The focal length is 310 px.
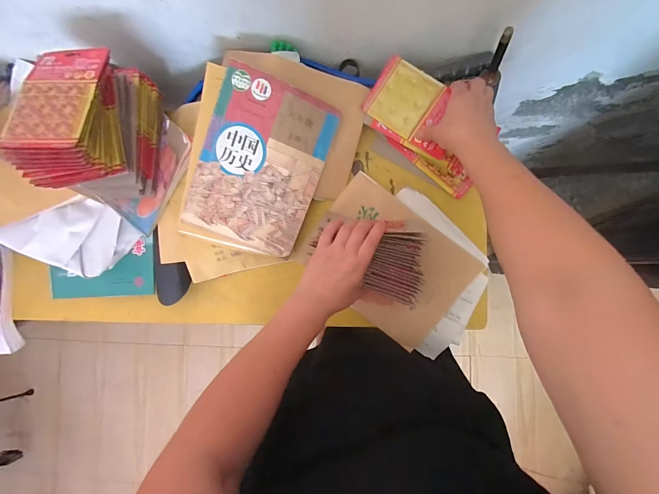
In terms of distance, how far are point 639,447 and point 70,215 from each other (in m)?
0.739

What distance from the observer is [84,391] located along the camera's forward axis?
143.6 centimetres

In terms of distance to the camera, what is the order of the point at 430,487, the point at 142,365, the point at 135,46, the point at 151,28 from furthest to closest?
1. the point at 142,365
2. the point at 135,46
3. the point at 151,28
4. the point at 430,487

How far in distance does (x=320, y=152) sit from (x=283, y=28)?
18.8 centimetres

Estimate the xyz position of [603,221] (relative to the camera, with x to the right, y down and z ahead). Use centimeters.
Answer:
(108.1, -10.1, 122.8)

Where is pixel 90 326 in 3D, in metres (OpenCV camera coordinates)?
(-1.076, 0.357, 1.402)

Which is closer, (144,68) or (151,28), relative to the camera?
(151,28)

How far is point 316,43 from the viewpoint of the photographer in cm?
48.8

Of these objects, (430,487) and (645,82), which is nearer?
(430,487)

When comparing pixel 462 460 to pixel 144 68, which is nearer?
pixel 462 460

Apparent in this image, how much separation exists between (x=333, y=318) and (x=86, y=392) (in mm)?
1558

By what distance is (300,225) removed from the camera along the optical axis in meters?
0.520

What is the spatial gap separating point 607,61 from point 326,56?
50.7 centimetres

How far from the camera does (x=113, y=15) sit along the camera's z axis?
44.4 cm

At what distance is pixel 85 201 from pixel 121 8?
0.310 metres

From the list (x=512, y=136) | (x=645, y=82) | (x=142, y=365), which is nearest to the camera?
(x=645, y=82)

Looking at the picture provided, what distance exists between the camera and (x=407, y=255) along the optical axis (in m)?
0.447

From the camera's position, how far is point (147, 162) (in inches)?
19.53

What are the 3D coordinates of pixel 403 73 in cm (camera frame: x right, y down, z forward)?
(11.6, -27.1, 48.6)

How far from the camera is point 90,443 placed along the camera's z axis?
1410mm

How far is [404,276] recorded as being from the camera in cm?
44.8

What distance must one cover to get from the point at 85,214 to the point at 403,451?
25.13 inches

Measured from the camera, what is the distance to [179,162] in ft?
1.613
